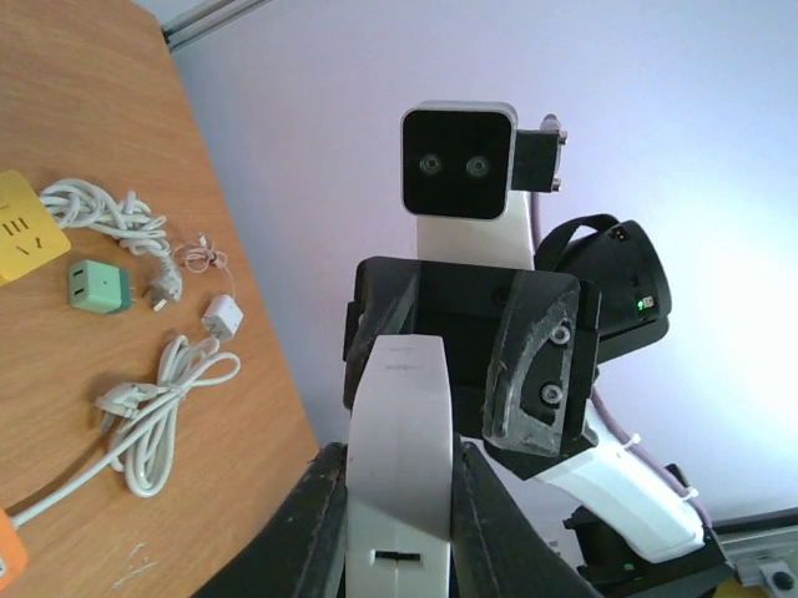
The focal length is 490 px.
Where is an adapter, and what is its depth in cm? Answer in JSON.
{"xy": [399, 411], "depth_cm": 8.2}
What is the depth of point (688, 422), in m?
0.710
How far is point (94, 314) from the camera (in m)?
0.443
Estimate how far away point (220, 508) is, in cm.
51.5
